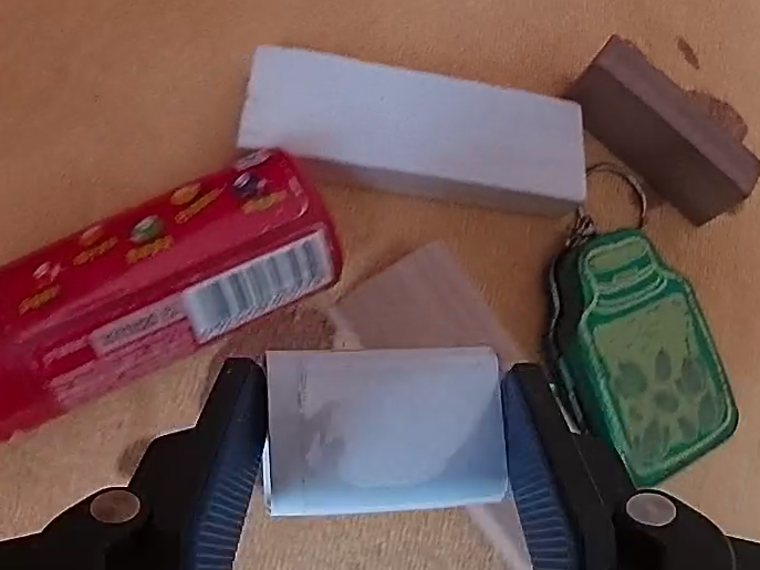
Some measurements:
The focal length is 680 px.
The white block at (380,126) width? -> 3.2 centimetres
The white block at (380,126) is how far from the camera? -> 16.7 centimetres
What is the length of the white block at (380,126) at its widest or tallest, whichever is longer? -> 8.9 centimetres
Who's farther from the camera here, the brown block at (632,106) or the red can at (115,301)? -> The brown block
